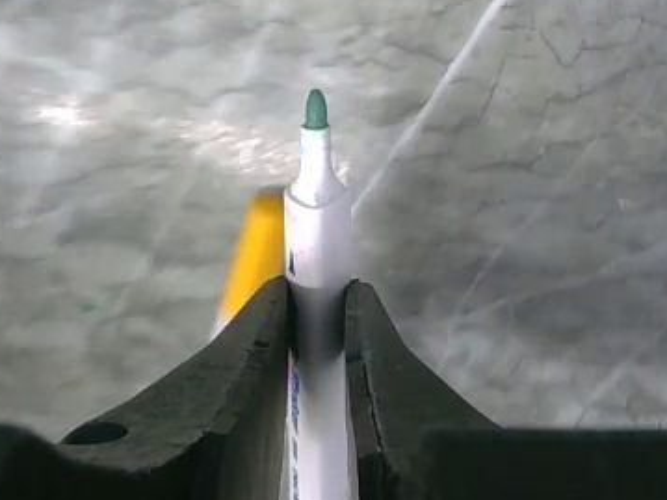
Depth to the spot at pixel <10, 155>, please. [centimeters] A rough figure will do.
Around 19 centimeters
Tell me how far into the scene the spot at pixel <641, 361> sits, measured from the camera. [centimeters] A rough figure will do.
Around 17 centimeters
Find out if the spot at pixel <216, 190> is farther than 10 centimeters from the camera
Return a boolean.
True
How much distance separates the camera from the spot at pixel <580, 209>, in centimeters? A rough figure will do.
Around 16 centimeters
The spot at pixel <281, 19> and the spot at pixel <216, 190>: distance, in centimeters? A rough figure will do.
Around 5 centimeters
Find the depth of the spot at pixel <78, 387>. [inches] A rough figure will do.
Around 9 inches
